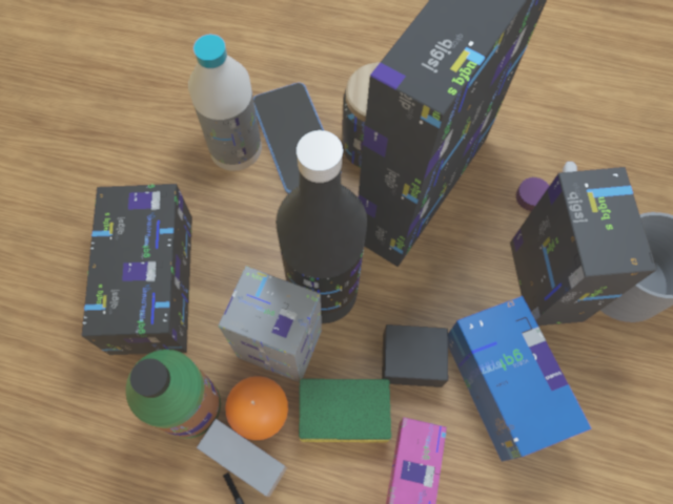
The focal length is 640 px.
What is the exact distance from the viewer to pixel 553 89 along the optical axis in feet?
2.64

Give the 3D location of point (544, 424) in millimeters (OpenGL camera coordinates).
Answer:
(186, -155, -584)

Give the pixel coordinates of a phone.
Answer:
(286, 127)

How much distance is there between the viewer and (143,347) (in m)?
0.65

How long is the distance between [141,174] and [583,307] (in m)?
0.51

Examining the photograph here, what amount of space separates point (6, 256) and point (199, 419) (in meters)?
0.32

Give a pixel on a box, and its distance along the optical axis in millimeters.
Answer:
(139,270), 620 millimeters

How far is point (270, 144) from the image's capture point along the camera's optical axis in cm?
76.2

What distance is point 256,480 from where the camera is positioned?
0.59 metres

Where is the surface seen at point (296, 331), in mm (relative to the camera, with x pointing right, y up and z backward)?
(-35, -69, -551)

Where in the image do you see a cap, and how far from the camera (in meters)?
(530,192), 0.734 meters

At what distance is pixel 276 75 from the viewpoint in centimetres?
80.8

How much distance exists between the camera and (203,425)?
61.6 cm

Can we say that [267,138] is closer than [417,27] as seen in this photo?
No

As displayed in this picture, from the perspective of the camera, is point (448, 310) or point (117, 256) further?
point (448, 310)

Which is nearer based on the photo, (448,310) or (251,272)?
(251,272)

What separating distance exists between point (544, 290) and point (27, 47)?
0.71 m

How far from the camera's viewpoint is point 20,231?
28.57 inches

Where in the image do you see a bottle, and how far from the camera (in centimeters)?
[323,228], 48.9 centimeters

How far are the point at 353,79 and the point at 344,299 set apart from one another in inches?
9.15

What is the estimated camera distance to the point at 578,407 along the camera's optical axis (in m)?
0.59
